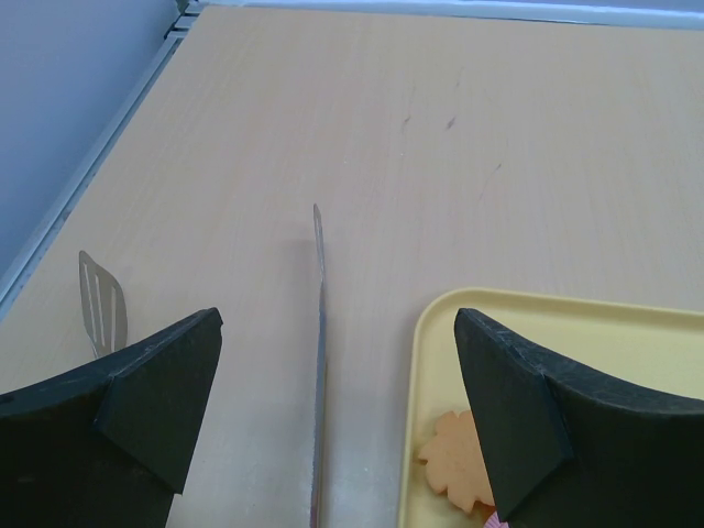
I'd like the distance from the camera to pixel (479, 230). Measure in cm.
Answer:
27.2 cm
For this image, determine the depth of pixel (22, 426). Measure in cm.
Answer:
6.3 cm
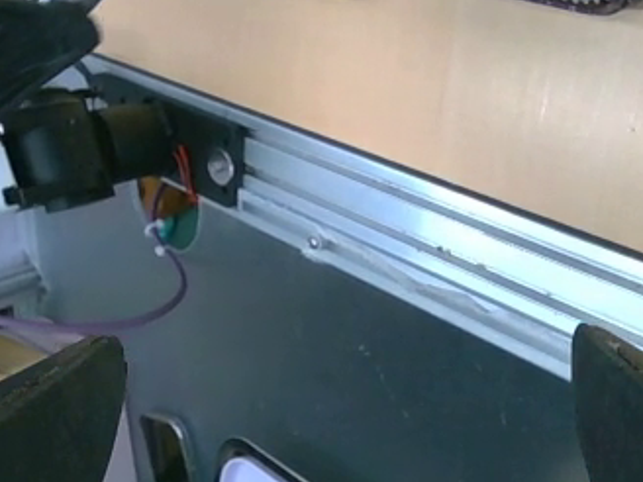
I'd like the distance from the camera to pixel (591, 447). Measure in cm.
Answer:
13.2 cm
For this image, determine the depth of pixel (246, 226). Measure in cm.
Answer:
63.2 cm
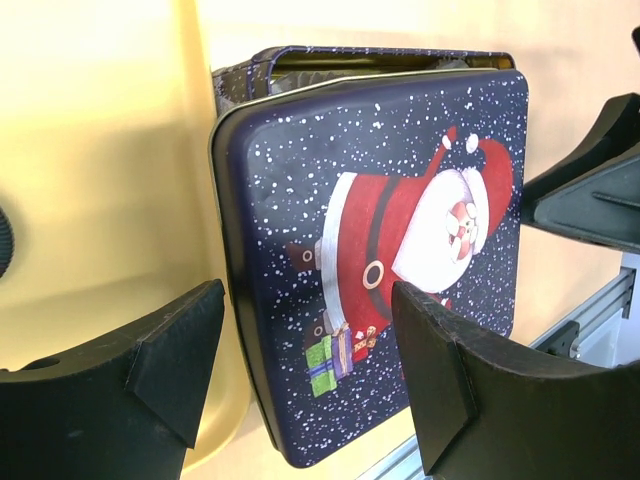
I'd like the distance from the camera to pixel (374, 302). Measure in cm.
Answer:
17.2 cm
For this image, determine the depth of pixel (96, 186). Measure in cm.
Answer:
15.7 cm
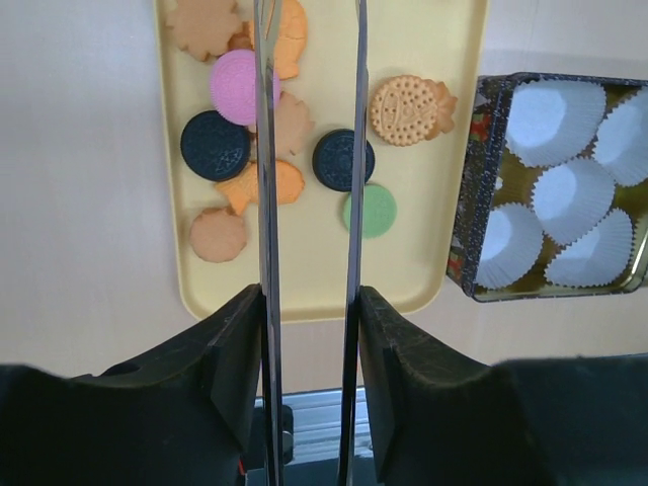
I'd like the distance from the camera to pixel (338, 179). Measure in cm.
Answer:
29.4 cm
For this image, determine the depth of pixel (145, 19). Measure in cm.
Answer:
24.5 cm
